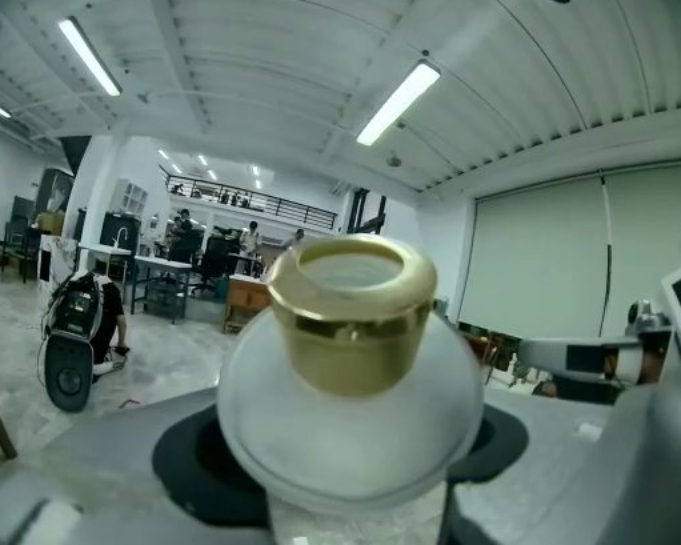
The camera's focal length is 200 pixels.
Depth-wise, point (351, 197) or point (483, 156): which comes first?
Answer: It's point (483, 156).
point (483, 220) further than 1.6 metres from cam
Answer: yes
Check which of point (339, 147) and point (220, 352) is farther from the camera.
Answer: It's point (339, 147).
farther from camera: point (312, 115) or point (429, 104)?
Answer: It's point (312, 115).
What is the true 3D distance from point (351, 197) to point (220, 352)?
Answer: It comes to 5.36 metres.
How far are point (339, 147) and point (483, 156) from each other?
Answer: roughly 1.83 metres
